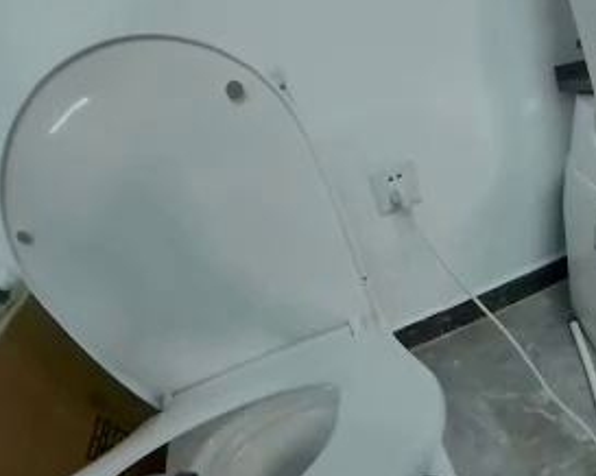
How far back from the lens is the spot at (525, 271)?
737 mm
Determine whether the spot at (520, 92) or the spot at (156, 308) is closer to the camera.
The spot at (156, 308)
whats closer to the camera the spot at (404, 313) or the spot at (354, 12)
The spot at (354, 12)
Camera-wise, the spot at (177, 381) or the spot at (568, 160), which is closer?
The spot at (177, 381)
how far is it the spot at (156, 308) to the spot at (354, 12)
497 mm
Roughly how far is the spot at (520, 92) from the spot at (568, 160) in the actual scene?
170 mm
